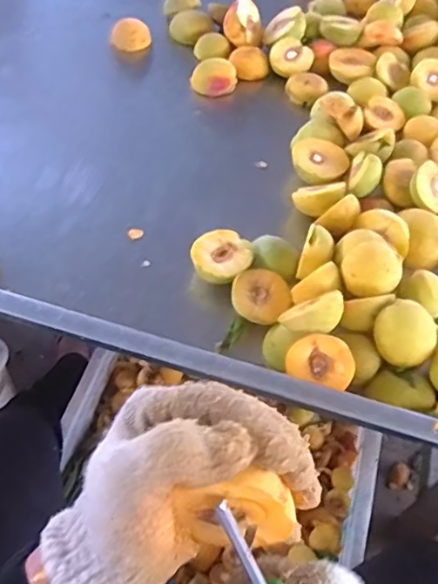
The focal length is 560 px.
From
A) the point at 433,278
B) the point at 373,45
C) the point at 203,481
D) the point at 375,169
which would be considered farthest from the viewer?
the point at 373,45

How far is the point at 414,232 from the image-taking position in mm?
620

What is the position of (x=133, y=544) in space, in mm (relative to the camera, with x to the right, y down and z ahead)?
(-38, 114, 257)

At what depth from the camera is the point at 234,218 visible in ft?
2.252

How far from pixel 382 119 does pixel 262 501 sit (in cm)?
60.2

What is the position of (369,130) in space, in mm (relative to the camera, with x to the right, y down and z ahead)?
(196, -211, 728)

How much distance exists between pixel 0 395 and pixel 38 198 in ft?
0.809

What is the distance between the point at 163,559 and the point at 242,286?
0.333 metres

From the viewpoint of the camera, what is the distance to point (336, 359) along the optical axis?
20.03 inches

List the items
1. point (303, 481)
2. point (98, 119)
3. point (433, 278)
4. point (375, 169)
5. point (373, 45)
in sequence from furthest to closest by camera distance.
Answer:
1. point (373, 45)
2. point (98, 119)
3. point (375, 169)
4. point (433, 278)
5. point (303, 481)

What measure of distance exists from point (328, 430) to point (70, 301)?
1.089ft

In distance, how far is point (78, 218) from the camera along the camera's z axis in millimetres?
658

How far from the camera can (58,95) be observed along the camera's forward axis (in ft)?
2.581

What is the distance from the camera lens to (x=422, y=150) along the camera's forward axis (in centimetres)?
69.7

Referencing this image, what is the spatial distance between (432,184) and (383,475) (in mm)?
471

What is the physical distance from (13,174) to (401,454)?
27.29 inches

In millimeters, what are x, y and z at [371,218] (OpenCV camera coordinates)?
(165, -79, 607)

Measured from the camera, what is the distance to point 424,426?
0.472 meters

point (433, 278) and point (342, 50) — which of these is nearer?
point (433, 278)

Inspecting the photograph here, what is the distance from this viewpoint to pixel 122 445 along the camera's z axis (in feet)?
0.871

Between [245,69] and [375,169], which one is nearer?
[375,169]

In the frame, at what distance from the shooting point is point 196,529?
0.299 m

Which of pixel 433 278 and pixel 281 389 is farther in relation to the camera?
pixel 433 278
